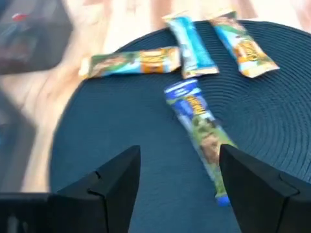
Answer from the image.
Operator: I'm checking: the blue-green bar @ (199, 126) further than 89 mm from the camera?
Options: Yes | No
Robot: Yes
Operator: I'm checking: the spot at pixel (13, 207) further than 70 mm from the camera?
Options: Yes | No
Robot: No
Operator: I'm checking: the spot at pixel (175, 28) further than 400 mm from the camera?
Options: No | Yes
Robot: No
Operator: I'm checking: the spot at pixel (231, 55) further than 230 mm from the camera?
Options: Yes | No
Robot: Yes
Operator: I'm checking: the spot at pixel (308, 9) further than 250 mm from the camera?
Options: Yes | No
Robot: Yes
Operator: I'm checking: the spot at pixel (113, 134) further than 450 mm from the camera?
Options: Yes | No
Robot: No
